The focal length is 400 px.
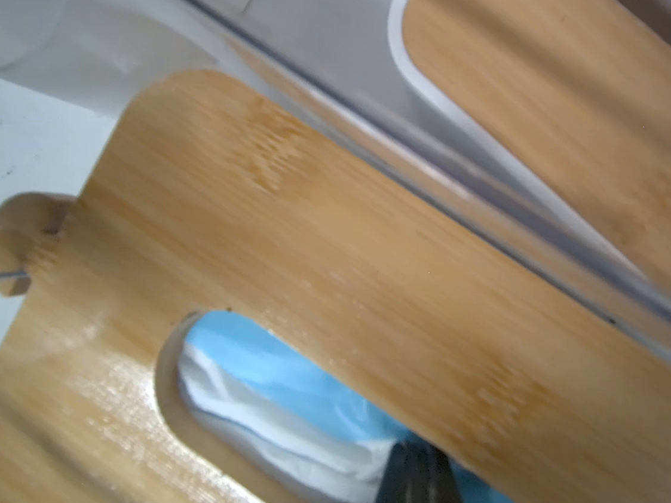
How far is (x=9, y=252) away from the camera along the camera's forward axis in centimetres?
10.3

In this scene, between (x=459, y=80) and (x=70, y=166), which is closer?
(x=459, y=80)

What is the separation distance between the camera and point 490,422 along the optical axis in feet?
0.266

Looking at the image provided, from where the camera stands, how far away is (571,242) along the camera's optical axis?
8.7cm

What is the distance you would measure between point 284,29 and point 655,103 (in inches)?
5.20

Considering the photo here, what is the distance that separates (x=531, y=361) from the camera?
7.8 centimetres

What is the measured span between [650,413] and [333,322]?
0.221 ft

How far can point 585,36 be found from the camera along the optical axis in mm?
84

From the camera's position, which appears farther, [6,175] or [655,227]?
[6,175]

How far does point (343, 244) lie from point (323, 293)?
1.1cm

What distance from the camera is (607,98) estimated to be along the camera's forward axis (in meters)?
0.083

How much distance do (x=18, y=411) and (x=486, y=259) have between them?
10.8 centimetres

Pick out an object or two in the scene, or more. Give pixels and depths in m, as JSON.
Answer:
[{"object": "white tissue paper", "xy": [265, 425], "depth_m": 0.097}, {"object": "bamboo lid", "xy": [328, 263], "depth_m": 0.086}]

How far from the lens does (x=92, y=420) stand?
0.334ft

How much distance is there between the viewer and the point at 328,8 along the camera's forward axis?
15.6 centimetres

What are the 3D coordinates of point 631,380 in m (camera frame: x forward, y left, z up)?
(0.073, -0.060, -0.025)

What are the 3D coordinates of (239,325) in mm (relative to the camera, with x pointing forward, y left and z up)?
(97, 21, -15)

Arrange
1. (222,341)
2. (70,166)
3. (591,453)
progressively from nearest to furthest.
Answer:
(591,453)
(222,341)
(70,166)
